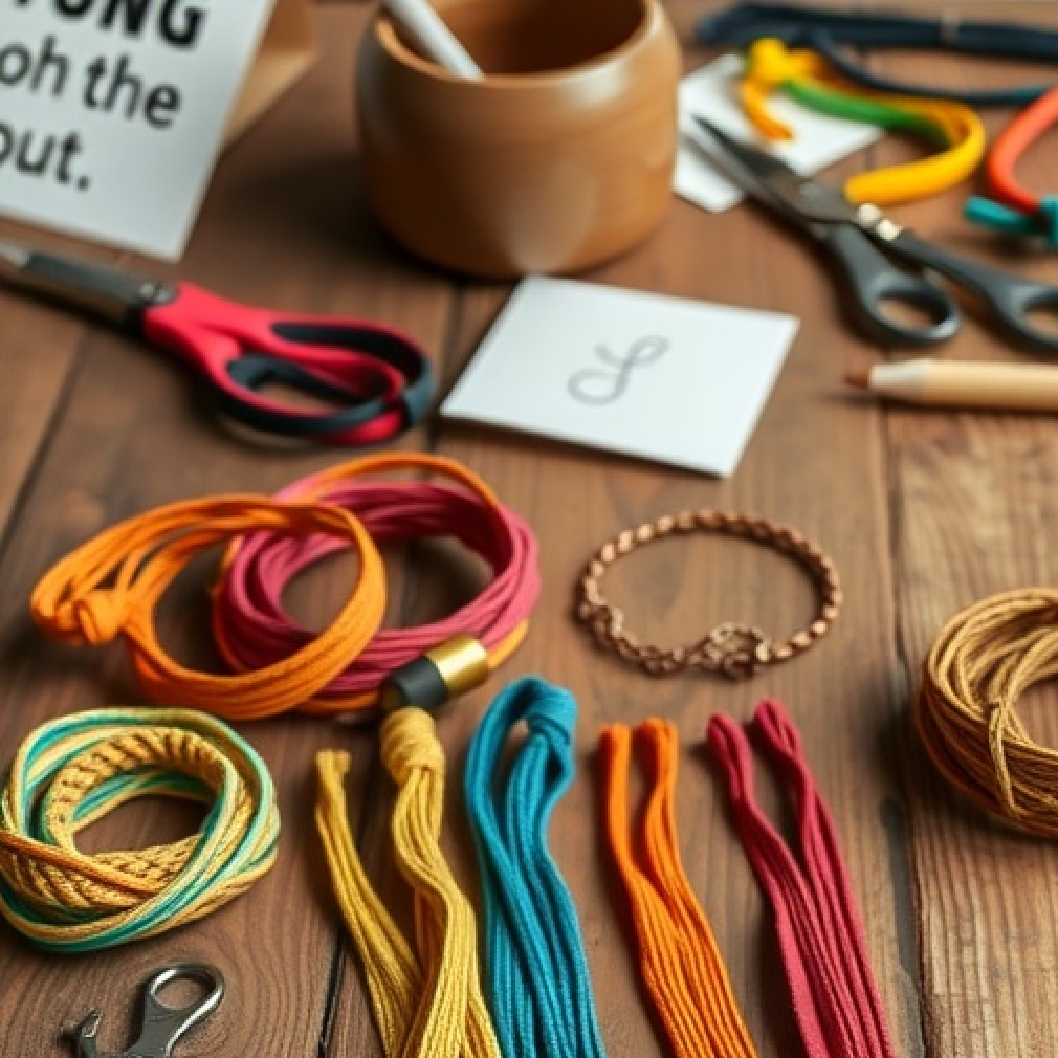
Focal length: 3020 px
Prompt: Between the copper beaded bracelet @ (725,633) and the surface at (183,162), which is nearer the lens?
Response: The copper beaded bracelet @ (725,633) is closer to the camera.

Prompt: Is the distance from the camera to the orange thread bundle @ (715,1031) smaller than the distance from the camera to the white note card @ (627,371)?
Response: yes

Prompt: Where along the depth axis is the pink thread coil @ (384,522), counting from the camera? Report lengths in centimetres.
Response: Around 85.3 centimetres.

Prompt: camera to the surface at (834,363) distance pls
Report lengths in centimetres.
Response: Roughly 91.1 centimetres from the viewpoint.

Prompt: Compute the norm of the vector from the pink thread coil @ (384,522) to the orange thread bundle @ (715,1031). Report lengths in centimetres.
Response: Straight line: 20.3 centimetres.

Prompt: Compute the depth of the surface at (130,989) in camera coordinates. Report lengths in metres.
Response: I'd say 0.741 metres.

